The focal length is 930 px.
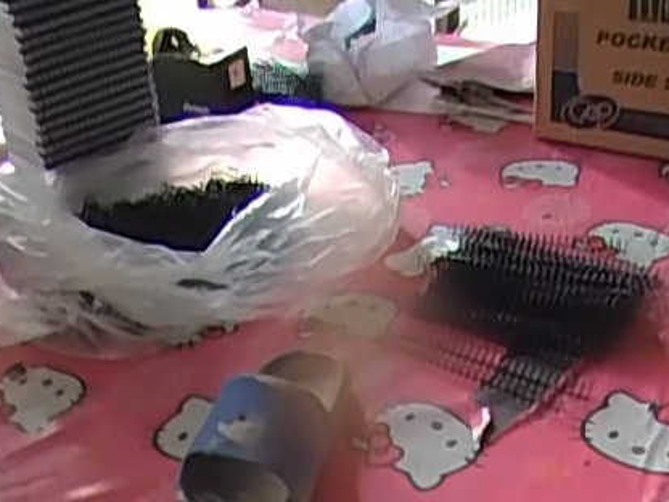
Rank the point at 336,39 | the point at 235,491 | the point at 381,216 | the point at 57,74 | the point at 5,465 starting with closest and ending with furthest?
the point at 235,491 < the point at 5,465 < the point at 381,216 < the point at 57,74 < the point at 336,39

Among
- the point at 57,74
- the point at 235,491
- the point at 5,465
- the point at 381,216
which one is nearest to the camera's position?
the point at 235,491

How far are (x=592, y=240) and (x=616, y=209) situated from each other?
8.3 cm

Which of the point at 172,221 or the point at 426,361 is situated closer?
the point at 426,361

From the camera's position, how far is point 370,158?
860mm

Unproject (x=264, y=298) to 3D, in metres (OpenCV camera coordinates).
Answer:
(-0.059, 0.040, 0.785)

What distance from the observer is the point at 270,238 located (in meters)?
0.799

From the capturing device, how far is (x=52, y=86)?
103.7 centimetres

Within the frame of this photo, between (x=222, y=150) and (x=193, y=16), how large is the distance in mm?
1957

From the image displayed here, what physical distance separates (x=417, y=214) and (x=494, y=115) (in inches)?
12.22

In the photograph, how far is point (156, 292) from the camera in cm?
75.2

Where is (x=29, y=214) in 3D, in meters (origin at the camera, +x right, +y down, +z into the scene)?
(-0.254, -0.030, 0.772)

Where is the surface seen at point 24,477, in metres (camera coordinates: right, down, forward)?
(-0.212, 0.154, 0.633)

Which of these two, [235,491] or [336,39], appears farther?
[336,39]

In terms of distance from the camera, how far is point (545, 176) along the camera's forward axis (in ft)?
3.354

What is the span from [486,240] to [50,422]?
41.7cm

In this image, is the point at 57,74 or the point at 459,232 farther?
the point at 57,74

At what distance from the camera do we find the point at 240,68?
4.006 feet

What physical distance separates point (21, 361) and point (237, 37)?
1.773 m

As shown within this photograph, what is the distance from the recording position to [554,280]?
2.476ft

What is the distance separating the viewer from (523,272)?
78.0 cm

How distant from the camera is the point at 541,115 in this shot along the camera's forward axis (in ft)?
3.532

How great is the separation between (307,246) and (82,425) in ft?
0.830
